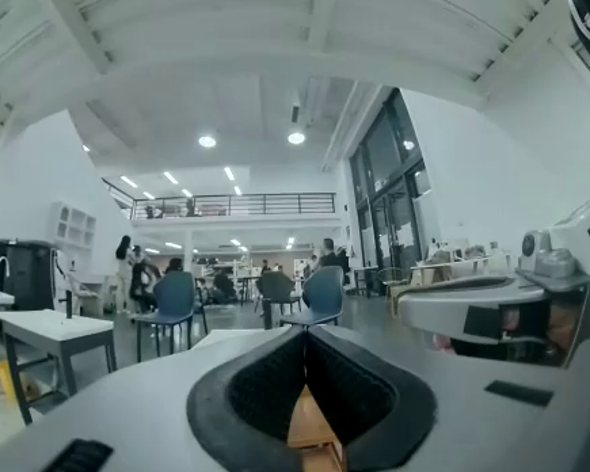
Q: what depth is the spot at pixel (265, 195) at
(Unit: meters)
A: The depth is 6.585 meters.
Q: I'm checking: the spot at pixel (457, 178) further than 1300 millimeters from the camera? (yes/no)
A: Yes.
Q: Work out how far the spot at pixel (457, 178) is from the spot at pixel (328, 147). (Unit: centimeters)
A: Around 448.2 centimeters.
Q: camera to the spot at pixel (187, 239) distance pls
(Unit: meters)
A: The depth is 6.118 meters.
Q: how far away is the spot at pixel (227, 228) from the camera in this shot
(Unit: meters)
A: Depth: 6.344 meters.
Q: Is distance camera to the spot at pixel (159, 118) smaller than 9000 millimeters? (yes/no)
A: Yes.
